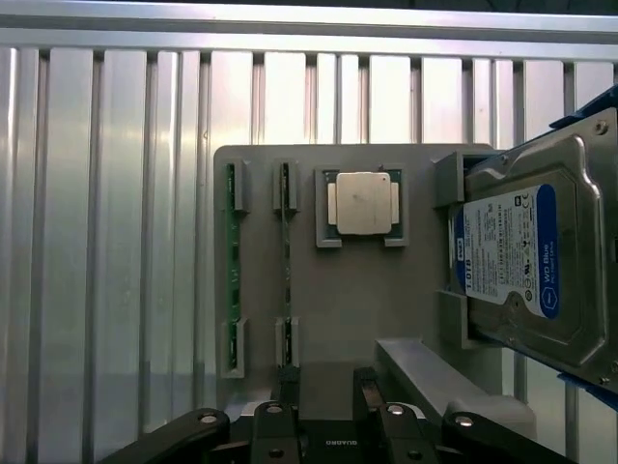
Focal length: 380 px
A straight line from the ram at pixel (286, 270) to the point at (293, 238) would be 1 inch long.
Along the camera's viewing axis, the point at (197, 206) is 11 inches out.
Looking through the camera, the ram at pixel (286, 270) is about 11 inches away.
